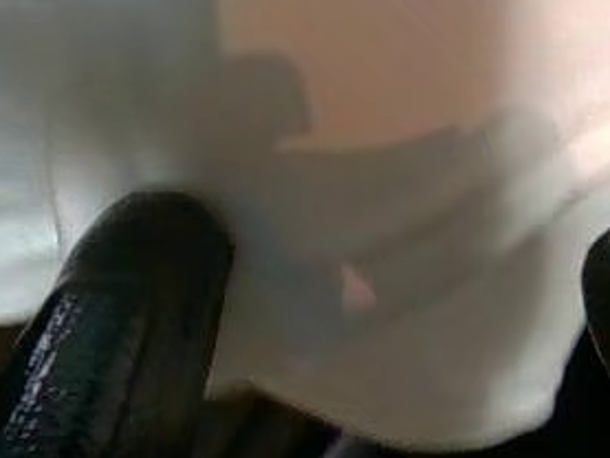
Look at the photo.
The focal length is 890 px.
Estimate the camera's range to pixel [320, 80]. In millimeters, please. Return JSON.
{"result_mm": 103}

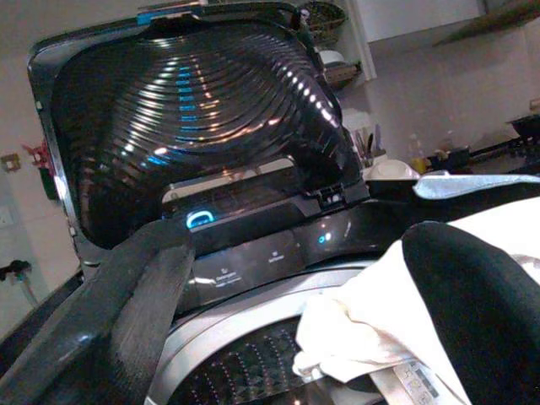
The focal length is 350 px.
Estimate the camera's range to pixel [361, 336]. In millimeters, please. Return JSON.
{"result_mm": 229}

